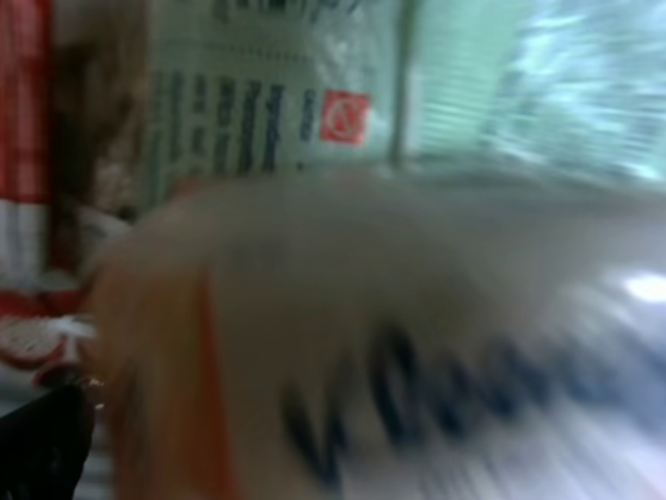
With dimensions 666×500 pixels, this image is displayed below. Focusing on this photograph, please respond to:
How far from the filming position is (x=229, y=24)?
0.401 ft

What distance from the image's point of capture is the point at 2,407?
0.16m

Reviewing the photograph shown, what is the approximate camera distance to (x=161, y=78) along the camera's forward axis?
0.389ft

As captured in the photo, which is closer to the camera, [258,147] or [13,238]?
[13,238]

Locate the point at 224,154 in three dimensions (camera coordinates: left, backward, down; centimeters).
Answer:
(3.2, -13.2, -2.8)

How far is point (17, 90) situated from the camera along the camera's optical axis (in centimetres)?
10.6

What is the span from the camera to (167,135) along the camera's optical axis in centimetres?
12.3

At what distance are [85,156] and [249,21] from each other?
0.06m

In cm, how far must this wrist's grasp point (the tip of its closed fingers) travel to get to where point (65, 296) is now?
7.4

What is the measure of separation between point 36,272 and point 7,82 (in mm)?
47

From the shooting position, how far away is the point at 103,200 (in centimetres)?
11.8

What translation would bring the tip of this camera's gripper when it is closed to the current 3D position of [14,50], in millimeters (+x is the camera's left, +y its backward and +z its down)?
(73, -10, -82)

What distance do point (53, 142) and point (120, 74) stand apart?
2.4 centimetres

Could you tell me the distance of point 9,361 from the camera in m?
0.13

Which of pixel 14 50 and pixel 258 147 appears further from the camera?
pixel 258 147

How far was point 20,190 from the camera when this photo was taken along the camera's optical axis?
108mm

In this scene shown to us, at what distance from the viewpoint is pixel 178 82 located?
0.12m

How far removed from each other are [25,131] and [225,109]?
50mm

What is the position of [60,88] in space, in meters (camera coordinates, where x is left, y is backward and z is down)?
(0.069, -0.111, -0.041)

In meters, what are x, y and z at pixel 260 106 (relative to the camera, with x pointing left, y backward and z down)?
(0.021, -0.132, -0.042)

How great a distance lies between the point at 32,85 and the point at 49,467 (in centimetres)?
8.6

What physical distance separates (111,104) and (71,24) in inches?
0.81
